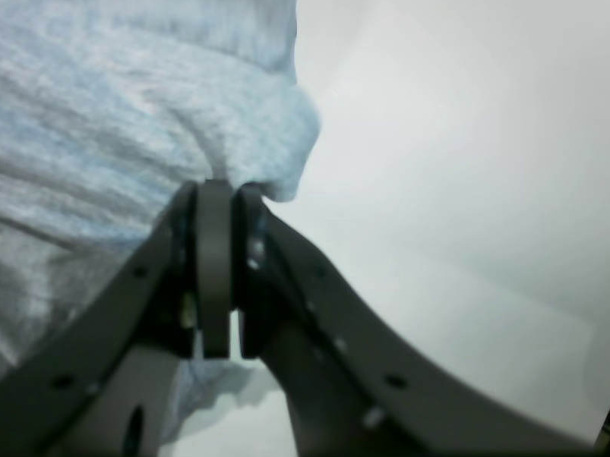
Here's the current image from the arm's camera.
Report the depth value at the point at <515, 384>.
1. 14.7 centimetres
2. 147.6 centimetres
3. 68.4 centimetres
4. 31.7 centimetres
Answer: 4
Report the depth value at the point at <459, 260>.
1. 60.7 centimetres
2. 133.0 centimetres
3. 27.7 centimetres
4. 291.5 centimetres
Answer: 3
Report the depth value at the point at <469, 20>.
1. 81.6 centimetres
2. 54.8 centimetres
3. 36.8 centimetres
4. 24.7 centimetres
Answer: 4
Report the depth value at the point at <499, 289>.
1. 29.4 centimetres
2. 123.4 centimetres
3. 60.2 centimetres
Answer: 1
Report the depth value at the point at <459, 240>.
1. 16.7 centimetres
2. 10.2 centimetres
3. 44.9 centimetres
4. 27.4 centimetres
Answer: 4
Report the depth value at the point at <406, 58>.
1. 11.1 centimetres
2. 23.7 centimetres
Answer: 2
